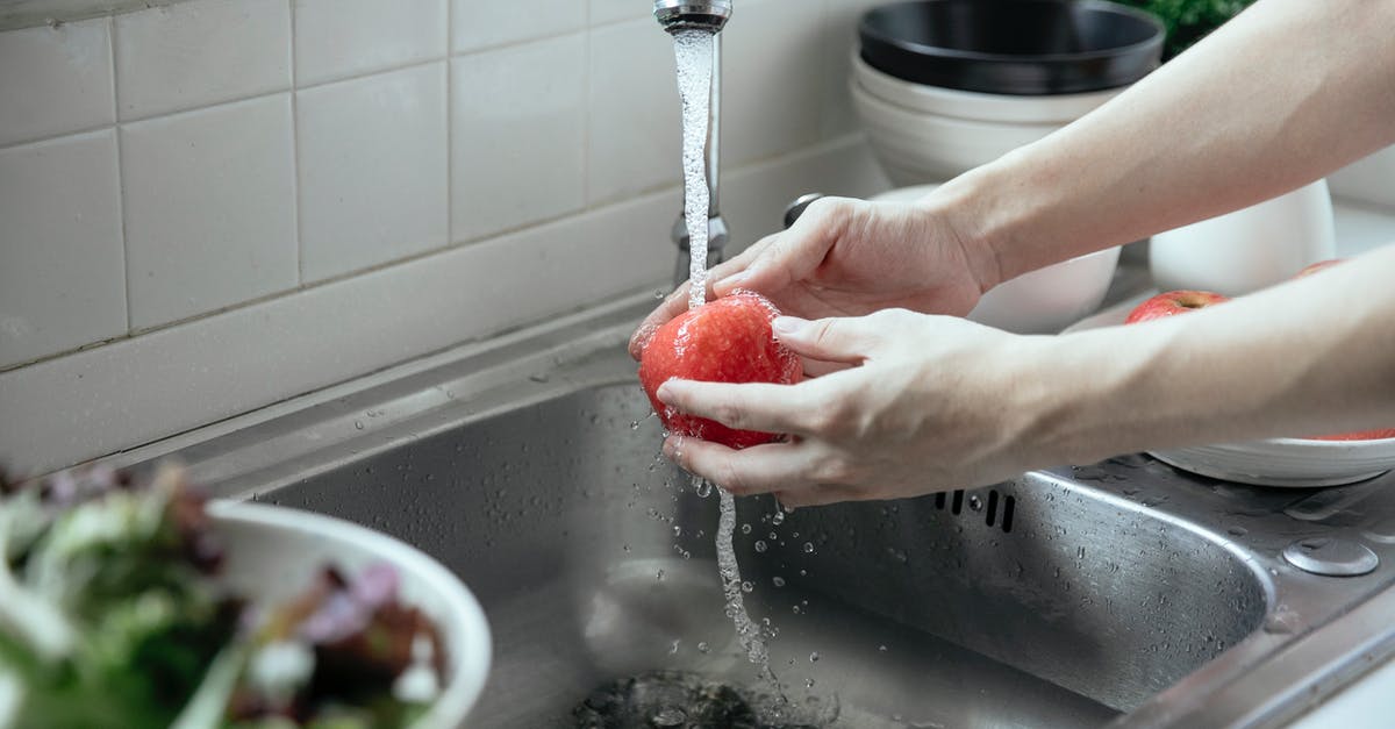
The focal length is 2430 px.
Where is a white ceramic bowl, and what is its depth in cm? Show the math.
Position in the image: (975, 101)
Opposite edges: (852, 76), (1115, 95)
Apparent span = sqrt((1115 - 852)**2 + (95 - 76)**2) = 264 px
Real span ~ 16.0 cm
Depth = focal length * real span / apparent span = 2430 * 16.0 / 264 = 147.3 cm
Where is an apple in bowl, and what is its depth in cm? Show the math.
Position in the image: (1173, 305)
Opposite edges: (1124, 319), (1227, 297)
Apparent span = sqrt((1227 - 1124)**2 + (319 - 297)**2) = 105 px
Real span ~ 5.9 cm
Depth = focal length * real span / apparent span = 2430 * 5.9 / 105 = 136.5 cm
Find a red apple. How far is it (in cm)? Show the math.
Position in the image: (717, 361)
Opposite edges: (650, 404), (779, 314)
Apparent span = sqrt((779 - 650)**2 + (404 - 314)**2) = 157 px
Real span ~ 7.6 cm
Depth = focal length * real span / apparent span = 2430 * 7.6 / 157 = 117.6 cm
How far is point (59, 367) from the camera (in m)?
1.221
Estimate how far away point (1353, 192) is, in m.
1.642
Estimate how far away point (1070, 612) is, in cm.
132.5
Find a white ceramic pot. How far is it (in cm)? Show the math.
Position in the image: (1247, 244)
Opposite edges: (1152, 272), (1331, 220)
Apparent span = sqrt((1331 - 1152)**2 + (272 - 220)**2) = 186 px
Real span ~ 11.2 cm
Depth = focal length * real span / apparent span = 2430 * 11.2 / 186 = 146.3 cm
